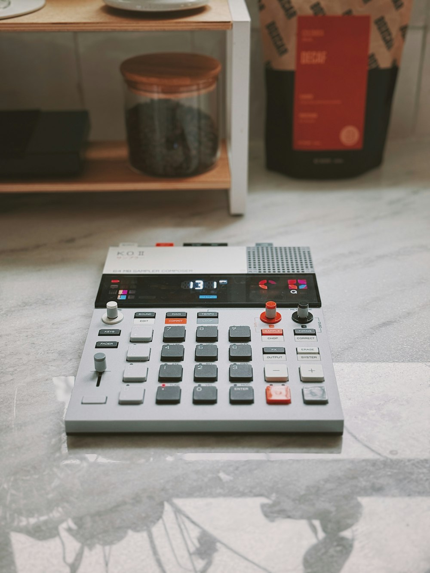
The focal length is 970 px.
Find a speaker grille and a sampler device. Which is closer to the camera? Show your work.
Speaker grille: pixel (279, 259), depth ≈ 83.8 cm
Sampler device: pixel (205, 344), depth ≈ 73.0 cm
Comparison: 73.0 < 83.8
Answer: sampler device
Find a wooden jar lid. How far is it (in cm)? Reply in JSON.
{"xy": [170, 72], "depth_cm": 88.9}
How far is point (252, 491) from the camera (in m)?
0.643
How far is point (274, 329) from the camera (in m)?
0.748
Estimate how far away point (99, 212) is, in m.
0.940
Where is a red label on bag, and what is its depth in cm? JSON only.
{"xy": [331, 82], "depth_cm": 94.6}
